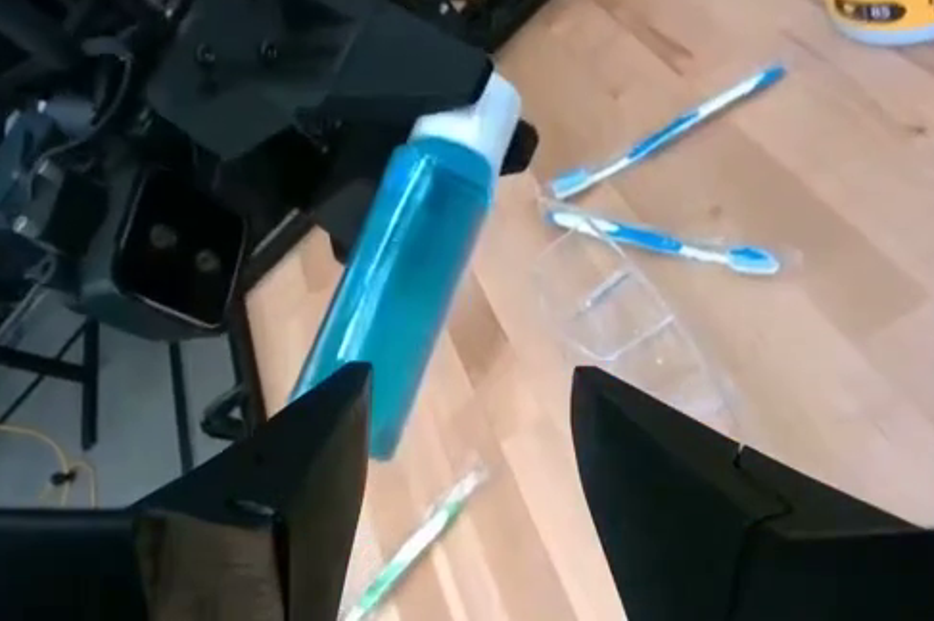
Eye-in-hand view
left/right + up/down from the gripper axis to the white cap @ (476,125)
Right by 0.004 m, up by 0.041 m

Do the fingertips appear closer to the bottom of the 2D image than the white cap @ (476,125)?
Yes

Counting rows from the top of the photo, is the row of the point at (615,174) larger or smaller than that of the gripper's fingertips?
Smaller

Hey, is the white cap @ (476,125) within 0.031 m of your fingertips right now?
No

